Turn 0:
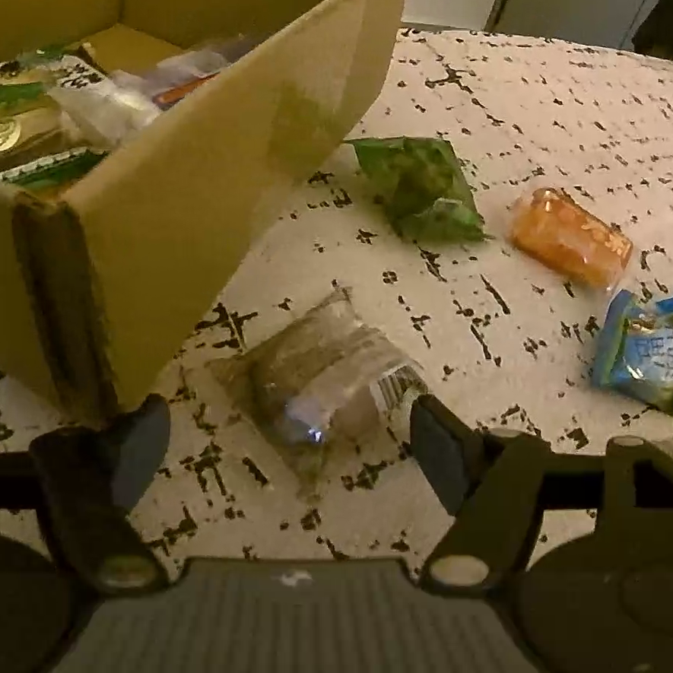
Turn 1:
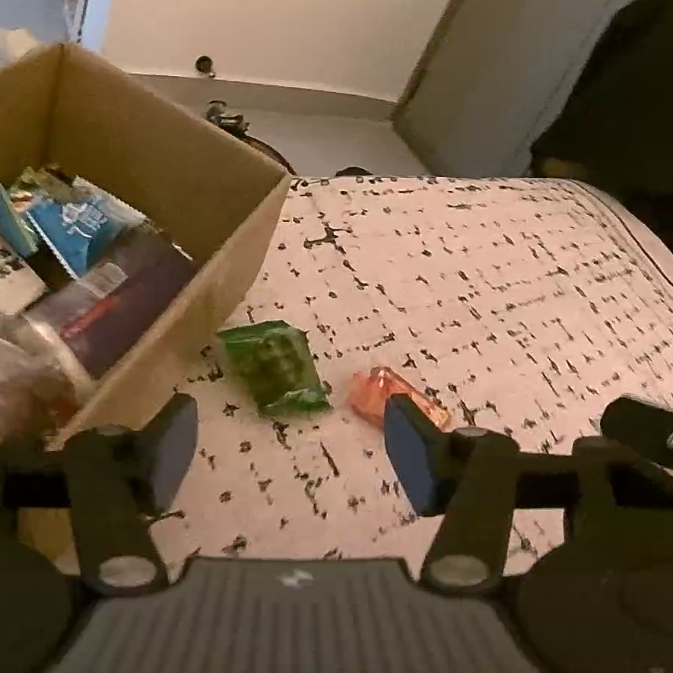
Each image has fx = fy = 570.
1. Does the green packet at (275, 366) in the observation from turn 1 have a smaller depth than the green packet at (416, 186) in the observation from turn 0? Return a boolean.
false
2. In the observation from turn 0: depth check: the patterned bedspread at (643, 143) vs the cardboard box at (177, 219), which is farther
patterned bedspread
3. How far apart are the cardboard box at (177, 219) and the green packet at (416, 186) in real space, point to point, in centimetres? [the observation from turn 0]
11.5
